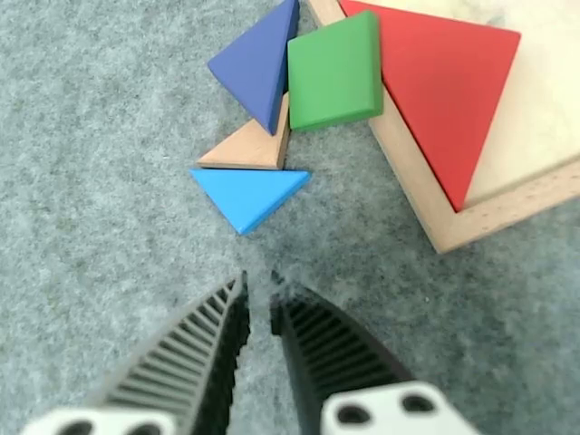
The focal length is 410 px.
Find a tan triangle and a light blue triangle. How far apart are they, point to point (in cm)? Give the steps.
Tan triangle: pixel (253, 145), depth ≈ 16.1 cm
Light blue triangle: pixel (249, 195), depth ≈ 15.7 cm
Offset in the image plane ≈ 2.0 cm
Depth offset = 16.1 − 15.7 = 0.4 cm
Distance = √(offset in the image plane² + depth offset²) = √(2.0² + 0.4²) = 2.0 cm
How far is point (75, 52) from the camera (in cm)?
20.9
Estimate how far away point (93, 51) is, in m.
0.206
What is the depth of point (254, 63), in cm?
16.7
